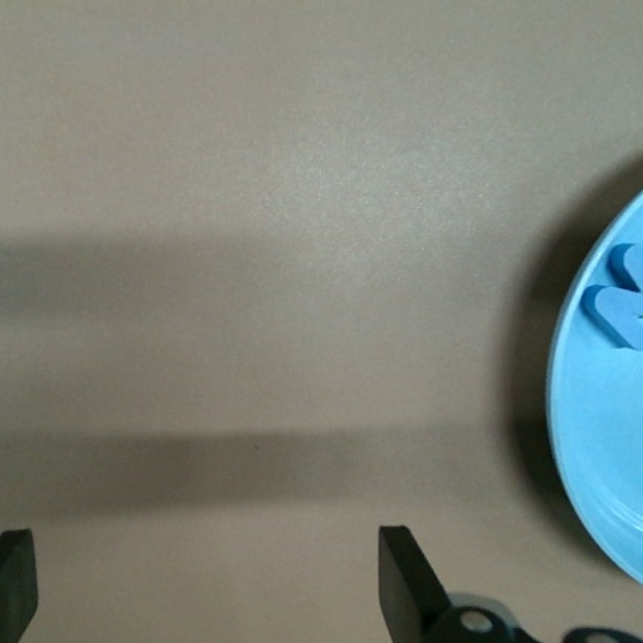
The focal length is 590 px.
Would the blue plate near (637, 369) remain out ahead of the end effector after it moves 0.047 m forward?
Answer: yes
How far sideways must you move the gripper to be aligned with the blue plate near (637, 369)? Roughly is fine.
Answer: 17 cm right
